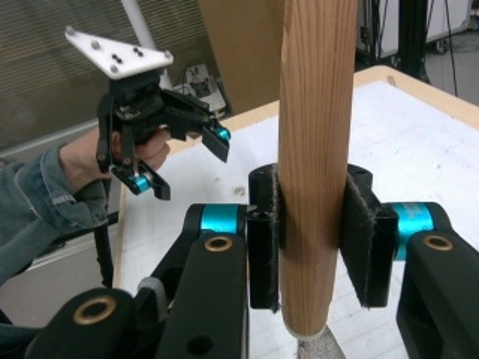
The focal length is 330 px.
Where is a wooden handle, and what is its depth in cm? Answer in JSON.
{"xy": [319, 33], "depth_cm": 7.3}
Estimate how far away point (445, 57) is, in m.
2.15
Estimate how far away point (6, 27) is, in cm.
203.5
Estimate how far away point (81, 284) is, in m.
1.25
